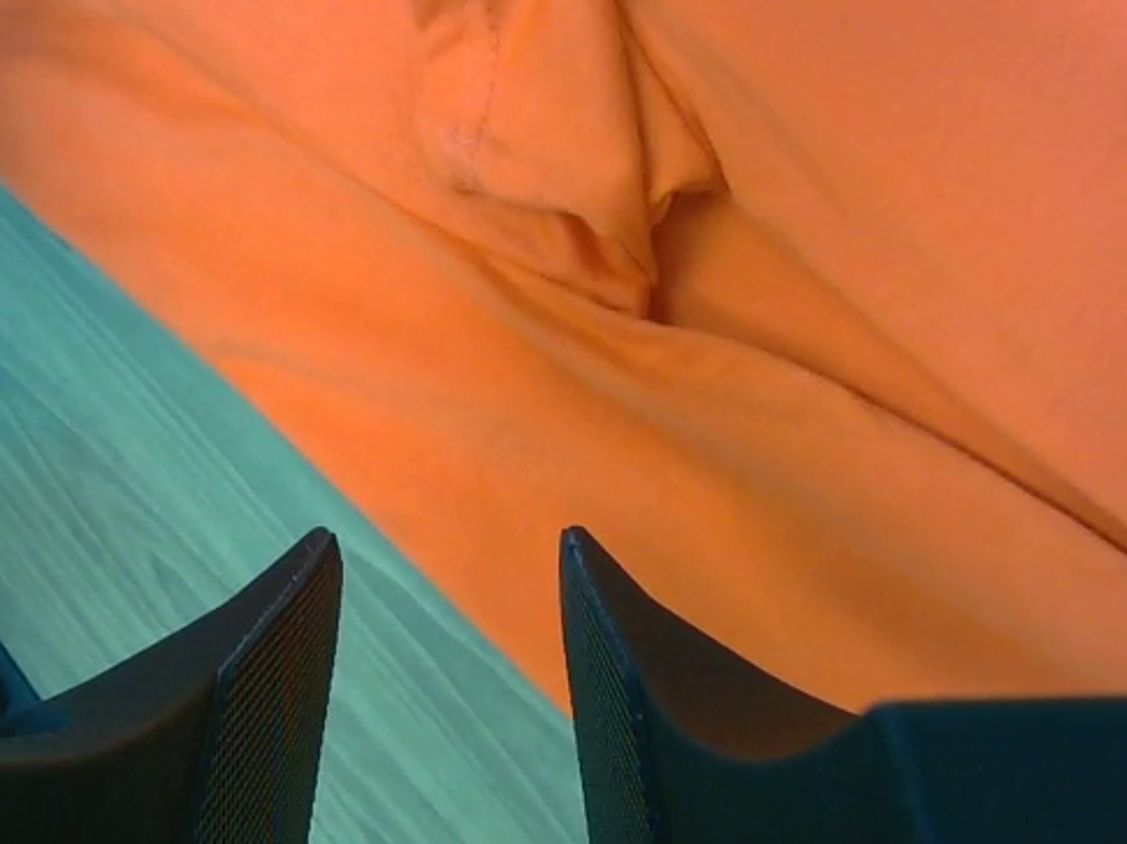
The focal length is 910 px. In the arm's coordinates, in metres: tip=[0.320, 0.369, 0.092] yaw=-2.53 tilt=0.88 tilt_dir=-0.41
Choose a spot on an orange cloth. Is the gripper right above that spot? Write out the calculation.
Orange cloth: pixel (847, 214)
Going straight down, the gripper lands at: (622, 471)
Offset right in the image ≈ 0.048 m
Offset up in the image ≈ 0.054 m
Image right, in the arm's axes = (cos(yaw), sin(yaw)) = (cos(-2.53), sin(-2.53)) = (-0.819, -0.574)
Image up, in the arm's axes = (-sin(yaw), cos(yaw)) = (0.574, -0.819)
Move = offset right · image right + offset up · image up = 0.048 · (-0.819, -0.574) + 0.054 · (0.574, -0.819) = (-0.008, -0.072) m
Goal = tip + move = (0.320, 0.369) + (-0.008, -0.072) = (0.312, 0.297) m
Length of the move = √((-0.008)² + (-0.072)²) = 0.072 m
Lined up (within 0.02 m)? 0.072 ≥ 0.02, so no
